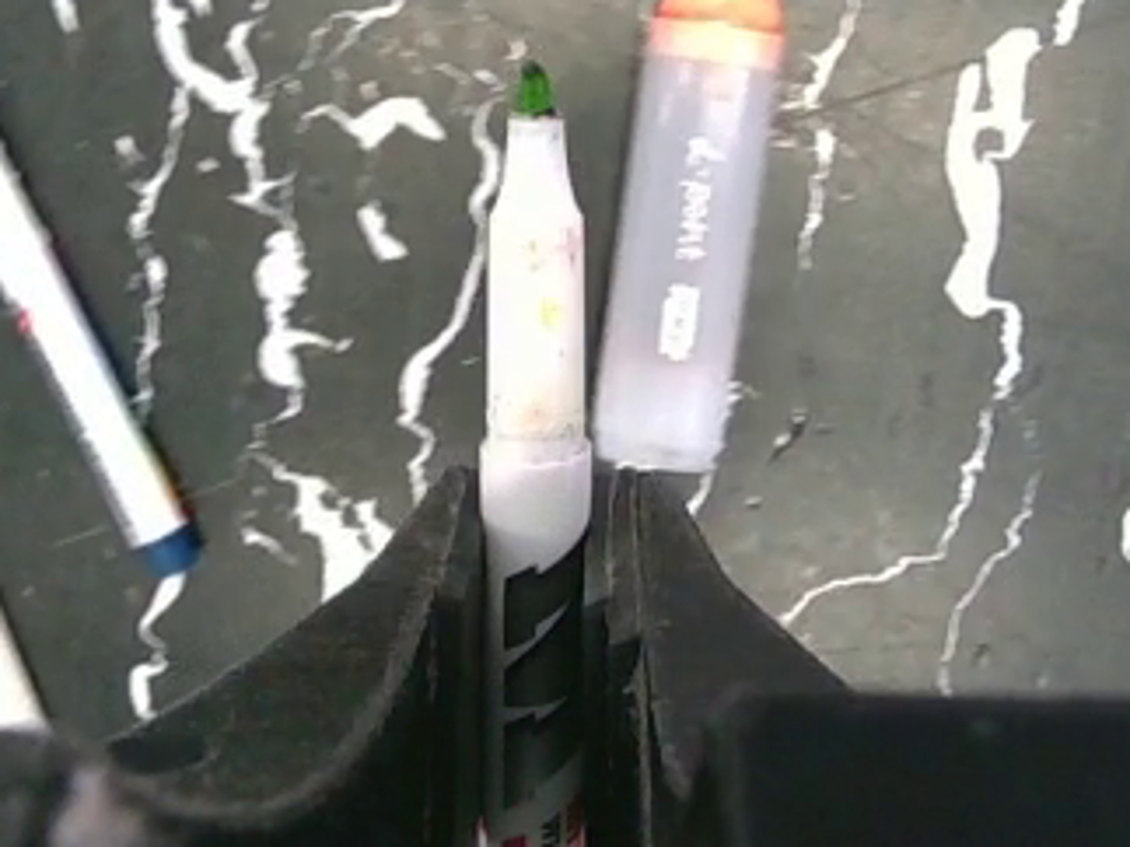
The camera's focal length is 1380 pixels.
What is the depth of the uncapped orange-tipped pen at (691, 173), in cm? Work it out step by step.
Actual span ≈ 2.3 cm
Opposite edges: (629, 164), (760, 184)
Span in the image = sqrt((760 - 629)^2 + (184 - 164)^2) = 133 px
Depth = focal length * actual span / span in the image = 1380 * 2.3 / 133 = 23.9 cm
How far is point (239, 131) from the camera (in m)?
0.248
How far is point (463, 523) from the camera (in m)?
0.123
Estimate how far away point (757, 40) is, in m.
0.233
